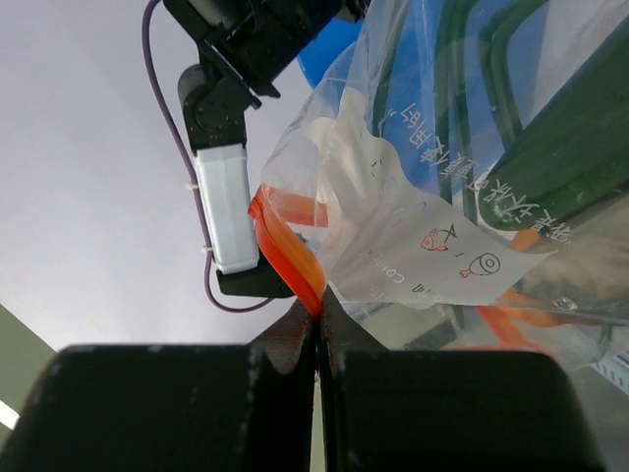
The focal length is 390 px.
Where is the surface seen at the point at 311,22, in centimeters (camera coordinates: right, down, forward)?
(-0.8, -19.4, 36.0)

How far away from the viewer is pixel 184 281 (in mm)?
903

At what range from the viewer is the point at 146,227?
835 mm

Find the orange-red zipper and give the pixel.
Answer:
[287, 246]

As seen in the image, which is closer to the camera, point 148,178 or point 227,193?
point 227,193

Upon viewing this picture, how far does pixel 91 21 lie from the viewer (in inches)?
27.10

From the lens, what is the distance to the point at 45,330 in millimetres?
869

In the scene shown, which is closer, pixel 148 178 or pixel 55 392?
pixel 55 392

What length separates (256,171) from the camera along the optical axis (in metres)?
0.878

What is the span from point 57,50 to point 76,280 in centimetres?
47.0

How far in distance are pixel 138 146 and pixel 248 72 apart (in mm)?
512

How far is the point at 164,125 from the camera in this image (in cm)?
77.3

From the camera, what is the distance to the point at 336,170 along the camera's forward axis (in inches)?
6.87

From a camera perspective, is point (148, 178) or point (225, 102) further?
point (148, 178)

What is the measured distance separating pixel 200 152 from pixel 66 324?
0.741 meters

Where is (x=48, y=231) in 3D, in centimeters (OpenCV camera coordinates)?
(-56.7, 0.7, 78.9)

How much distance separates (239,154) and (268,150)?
46.8 centimetres

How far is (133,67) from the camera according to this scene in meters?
0.730
